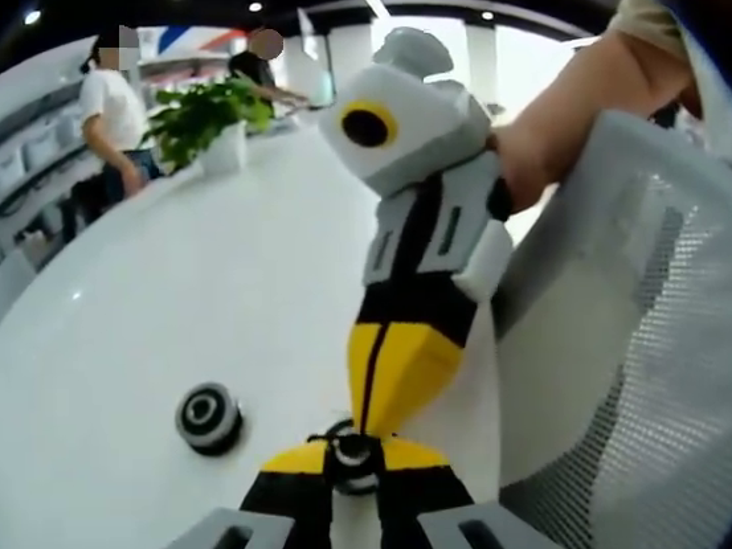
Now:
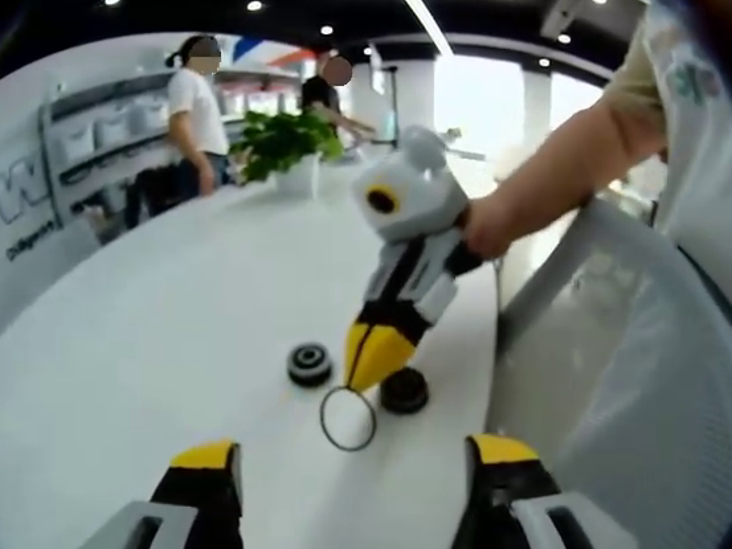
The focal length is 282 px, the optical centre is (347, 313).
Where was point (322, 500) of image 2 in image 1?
out of view
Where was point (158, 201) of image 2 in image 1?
[94, 212]
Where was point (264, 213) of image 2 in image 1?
[185, 200]
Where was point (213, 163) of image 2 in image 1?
[135, 160]
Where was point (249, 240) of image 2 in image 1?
[163, 235]
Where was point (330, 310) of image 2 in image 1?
[244, 316]
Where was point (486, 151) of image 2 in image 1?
hidden
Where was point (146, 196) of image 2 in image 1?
[82, 209]
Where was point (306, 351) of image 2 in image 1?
[197, 401]
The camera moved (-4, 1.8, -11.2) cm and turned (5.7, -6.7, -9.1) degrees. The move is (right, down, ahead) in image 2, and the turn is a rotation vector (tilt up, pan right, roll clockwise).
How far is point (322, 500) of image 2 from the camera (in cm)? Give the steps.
In image 1: out of view, so can't triangulate
Depth by eye ~ 16.8 cm
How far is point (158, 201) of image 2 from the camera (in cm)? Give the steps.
In image 1: (94, 212)
Lens distortion: too large to triangulate
Depth by eye ~ 138.4 cm
